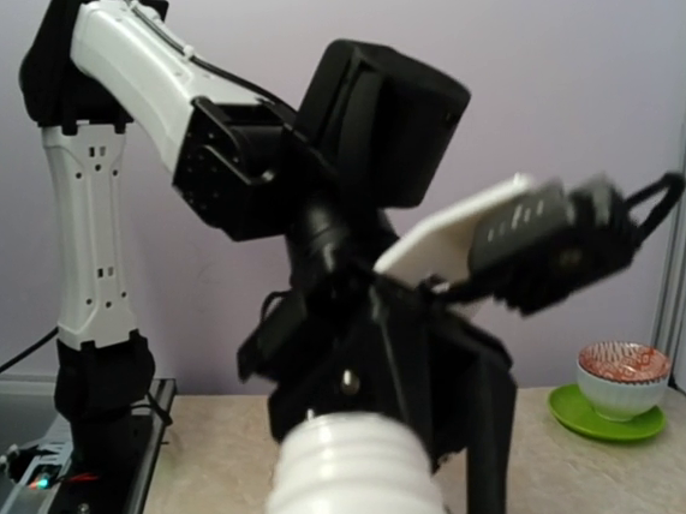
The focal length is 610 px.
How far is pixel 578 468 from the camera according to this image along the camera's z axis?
622mm

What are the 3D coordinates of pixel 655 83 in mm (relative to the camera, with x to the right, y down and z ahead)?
(446, -250, 803)

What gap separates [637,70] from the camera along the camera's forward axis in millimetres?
794

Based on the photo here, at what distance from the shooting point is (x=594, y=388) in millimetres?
703

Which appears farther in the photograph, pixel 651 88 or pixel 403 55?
pixel 651 88

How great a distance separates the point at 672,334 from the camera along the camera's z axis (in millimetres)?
881

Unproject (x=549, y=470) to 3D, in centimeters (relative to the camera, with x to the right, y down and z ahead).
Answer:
(22.4, 23.0, 62.2)

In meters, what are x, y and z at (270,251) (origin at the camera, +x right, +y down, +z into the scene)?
(-0.093, -0.007, 0.793)

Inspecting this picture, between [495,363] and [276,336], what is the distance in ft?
0.275

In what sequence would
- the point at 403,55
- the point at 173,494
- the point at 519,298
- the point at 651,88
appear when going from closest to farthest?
1. the point at 519,298
2. the point at 403,55
3. the point at 173,494
4. the point at 651,88

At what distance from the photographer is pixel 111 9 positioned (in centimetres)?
41.6

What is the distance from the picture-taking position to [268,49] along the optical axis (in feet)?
2.379

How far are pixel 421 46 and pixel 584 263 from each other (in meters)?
0.621

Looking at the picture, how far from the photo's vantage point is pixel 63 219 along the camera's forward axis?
0.500 meters

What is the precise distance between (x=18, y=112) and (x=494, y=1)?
0.617 m

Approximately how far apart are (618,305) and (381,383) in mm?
803

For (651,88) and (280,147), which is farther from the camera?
(651,88)

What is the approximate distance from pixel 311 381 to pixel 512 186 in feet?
0.315

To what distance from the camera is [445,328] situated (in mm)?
225

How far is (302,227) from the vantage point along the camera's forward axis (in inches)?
11.53

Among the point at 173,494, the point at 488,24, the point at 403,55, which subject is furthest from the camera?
the point at 488,24

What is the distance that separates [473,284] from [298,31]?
0.602 meters

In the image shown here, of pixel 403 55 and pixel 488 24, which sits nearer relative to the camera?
pixel 403 55
